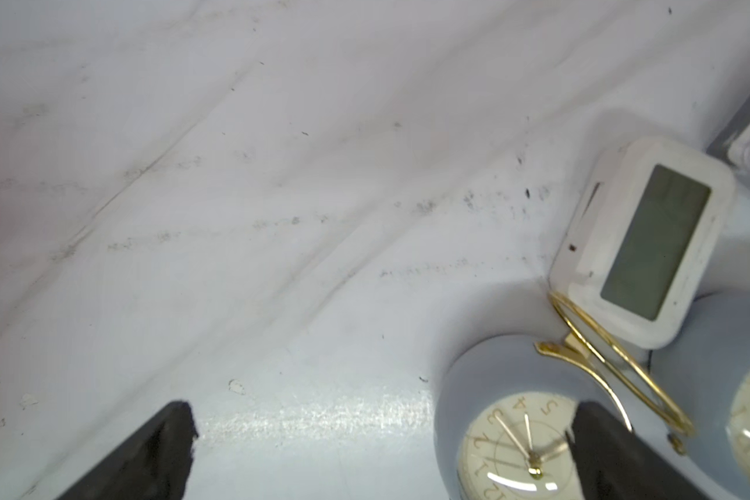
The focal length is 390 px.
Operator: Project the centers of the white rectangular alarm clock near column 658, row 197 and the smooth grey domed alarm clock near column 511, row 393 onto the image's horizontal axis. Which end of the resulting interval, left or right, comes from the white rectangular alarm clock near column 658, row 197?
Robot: right
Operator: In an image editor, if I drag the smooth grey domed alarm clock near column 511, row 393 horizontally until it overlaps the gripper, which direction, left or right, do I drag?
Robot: left
